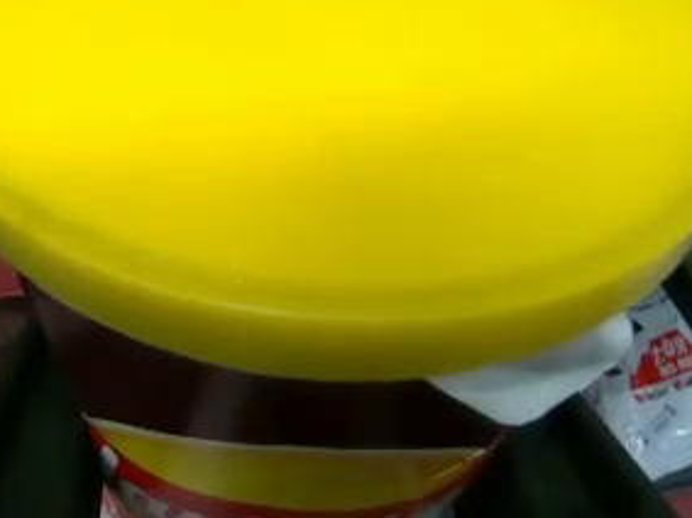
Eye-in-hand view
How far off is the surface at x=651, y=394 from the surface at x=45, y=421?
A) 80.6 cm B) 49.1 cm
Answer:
A)
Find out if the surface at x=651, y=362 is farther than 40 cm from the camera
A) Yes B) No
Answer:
A)
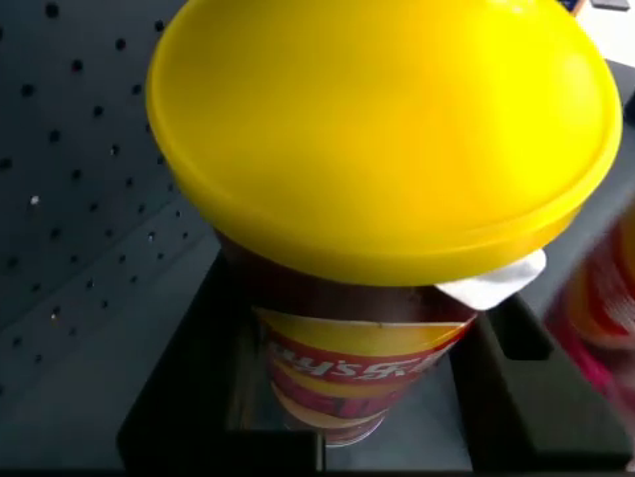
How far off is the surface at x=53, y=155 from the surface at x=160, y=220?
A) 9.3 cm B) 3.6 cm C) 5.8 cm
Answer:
A)
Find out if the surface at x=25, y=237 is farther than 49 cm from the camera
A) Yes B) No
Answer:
B)
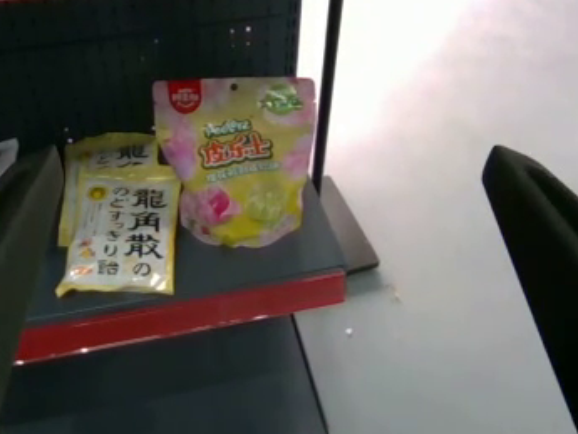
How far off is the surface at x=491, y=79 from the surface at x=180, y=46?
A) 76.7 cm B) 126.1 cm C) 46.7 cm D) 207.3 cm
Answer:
B)
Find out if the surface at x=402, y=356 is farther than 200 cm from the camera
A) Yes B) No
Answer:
B)
